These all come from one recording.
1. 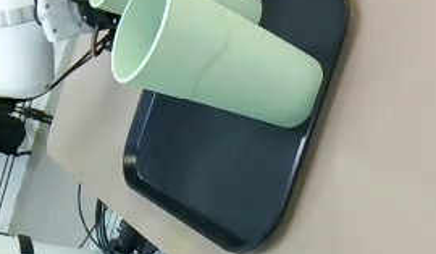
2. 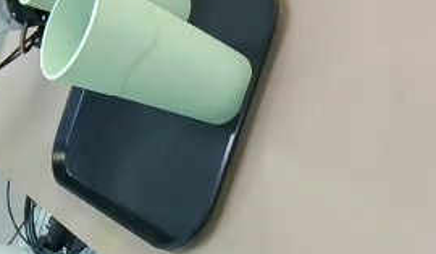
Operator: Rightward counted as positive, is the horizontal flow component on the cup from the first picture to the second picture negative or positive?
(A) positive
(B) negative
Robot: B
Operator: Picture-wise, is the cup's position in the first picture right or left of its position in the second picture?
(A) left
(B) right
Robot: B
